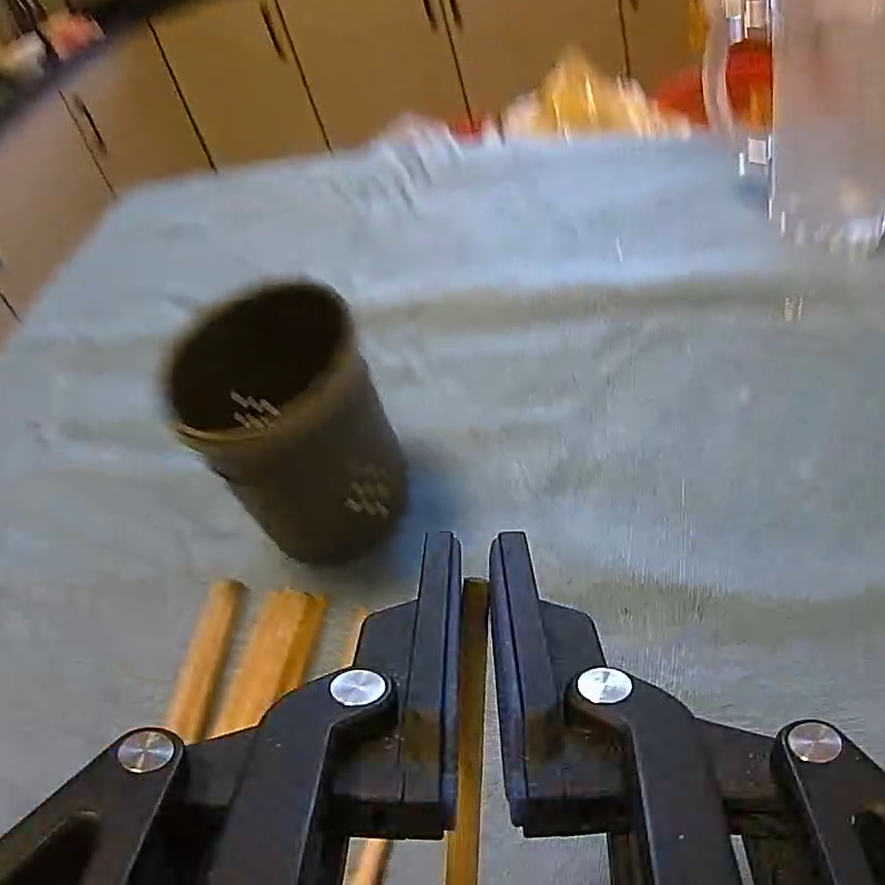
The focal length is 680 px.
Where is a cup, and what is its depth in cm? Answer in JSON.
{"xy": [267, 382], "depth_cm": 29.1}
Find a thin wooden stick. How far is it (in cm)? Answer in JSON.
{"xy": [187, 712], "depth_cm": 25.4}
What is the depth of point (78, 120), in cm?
122.6
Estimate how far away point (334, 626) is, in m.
0.277
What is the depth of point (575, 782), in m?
0.064
